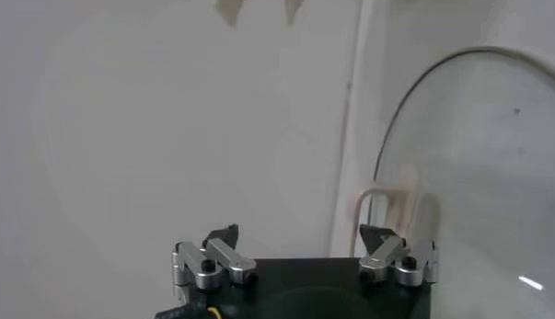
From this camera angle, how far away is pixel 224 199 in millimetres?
615

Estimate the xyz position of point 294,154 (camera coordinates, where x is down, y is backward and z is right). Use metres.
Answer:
(-0.009, -0.594, 0.035)

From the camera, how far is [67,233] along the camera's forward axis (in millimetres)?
623

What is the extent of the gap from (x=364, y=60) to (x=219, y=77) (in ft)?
0.862

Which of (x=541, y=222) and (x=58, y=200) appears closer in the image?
(x=541, y=222)

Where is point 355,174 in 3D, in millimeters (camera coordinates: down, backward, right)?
(23, -477, 124)

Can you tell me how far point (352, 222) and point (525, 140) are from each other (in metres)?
0.343

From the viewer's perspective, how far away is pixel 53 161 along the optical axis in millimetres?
595

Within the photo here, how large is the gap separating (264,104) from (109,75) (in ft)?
0.954

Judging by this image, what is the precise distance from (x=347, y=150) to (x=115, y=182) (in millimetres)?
457

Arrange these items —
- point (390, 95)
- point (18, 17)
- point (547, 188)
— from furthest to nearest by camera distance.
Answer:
point (18, 17), point (390, 95), point (547, 188)

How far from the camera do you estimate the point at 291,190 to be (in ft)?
1.992

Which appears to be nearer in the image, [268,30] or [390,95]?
[390,95]

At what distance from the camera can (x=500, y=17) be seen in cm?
18.1

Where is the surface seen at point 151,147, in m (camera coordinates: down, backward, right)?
(-0.023, -0.592, -0.245)

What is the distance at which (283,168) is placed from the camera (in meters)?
0.600

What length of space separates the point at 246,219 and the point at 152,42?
1.243 ft

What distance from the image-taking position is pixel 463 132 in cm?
20.3

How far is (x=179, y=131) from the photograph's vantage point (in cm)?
58.6

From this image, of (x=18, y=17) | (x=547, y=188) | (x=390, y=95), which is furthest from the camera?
(x=18, y=17)

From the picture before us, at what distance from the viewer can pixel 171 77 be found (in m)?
0.566

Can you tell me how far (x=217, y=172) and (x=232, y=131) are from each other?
0.088 m

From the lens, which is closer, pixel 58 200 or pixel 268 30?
pixel 268 30
